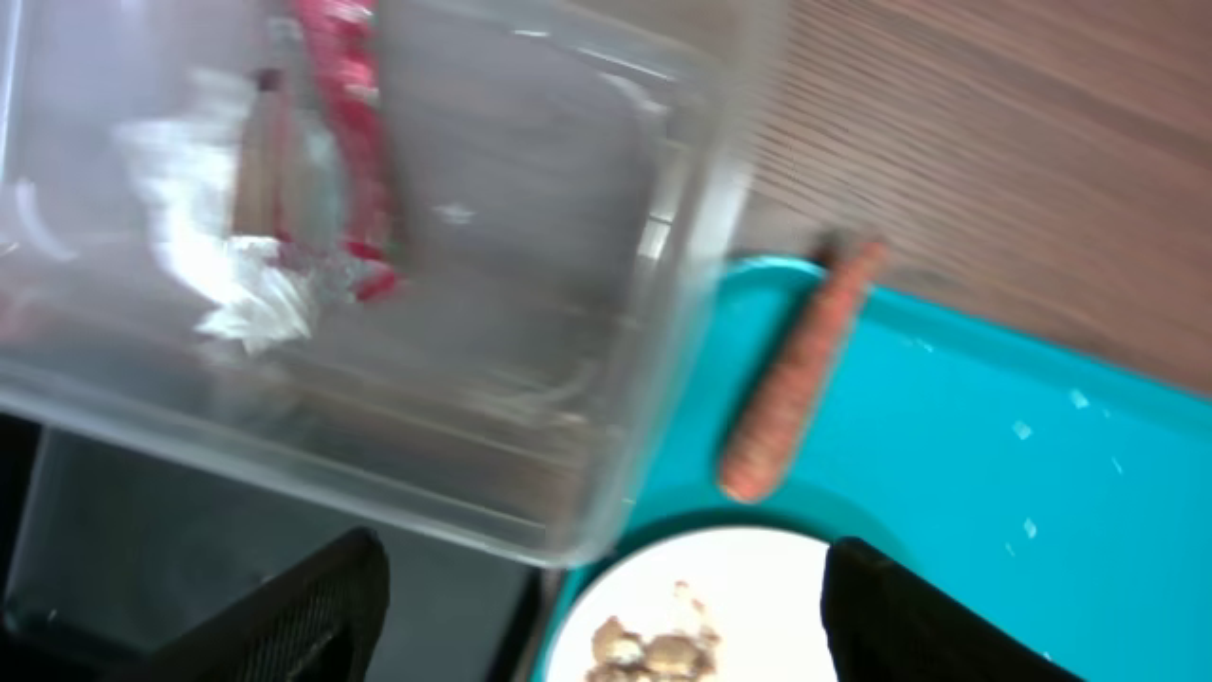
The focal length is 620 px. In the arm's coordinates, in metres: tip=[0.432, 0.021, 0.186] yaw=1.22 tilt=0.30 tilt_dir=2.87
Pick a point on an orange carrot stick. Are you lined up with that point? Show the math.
Orange carrot stick: at (781, 408)
Going straight down, the gripper lands at: (615, 354)
Offset right in the picture: about 0.070 m
Offset up in the picture: about -0.018 m
Picture right, in the arm's axes = (cos(yaw), sin(yaw)) = (cos(1.22), sin(1.22)) = (0.344, 0.939)
Picture up, in the arm's axes = (-sin(yaw), cos(yaw)) = (-0.939, 0.344)
Move = offset right * picture right + offset up * picture up = 0.070 * (0.344, 0.939) + (-0.018) * (-0.939, 0.344) = (0.041, 0.060) m
Target = tip + move = (0.432, 0.021) + (0.041, 0.060) = (0.473, 0.081) m
Length of the move = sqrt(0.041^2 + 0.060^2) = 0.073 m
Lined up (within 0.02 m)? 0.073 >= 0.02, so no
